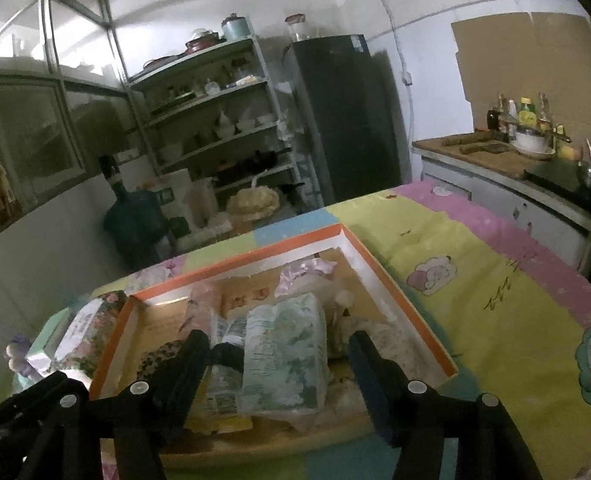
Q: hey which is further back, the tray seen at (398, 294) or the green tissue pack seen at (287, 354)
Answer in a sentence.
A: Of the tray seen at (398, 294) and the green tissue pack seen at (287, 354), the more remote from the camera is the tray.
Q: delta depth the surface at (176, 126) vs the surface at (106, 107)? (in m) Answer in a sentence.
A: Seen from the camera, the surface at (176, 126) lies further off than the surface at (106, 107) by about 0.539 m.
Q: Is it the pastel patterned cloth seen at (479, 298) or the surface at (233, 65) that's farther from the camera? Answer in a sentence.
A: Out of the pastel patterned cloth seen at (479, 298) and the surface at (233, 65), the one further from the camera is the surface at (233, 65).
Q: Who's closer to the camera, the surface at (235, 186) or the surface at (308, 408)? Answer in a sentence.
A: Checking the surface at (235, 186) against the surface at (308, 408), the one with less depth is the surface at (308, 408).
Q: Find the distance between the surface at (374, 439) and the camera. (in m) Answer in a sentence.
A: The depth of the surface at (374, 439) is 0.122 m.
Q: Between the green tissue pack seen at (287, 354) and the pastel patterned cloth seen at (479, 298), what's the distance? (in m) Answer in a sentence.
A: The distance separating the green tissue pack seen at (287, 354) and the pastel patterned cloth seen at (479, 298) is roughly 0.181 m.
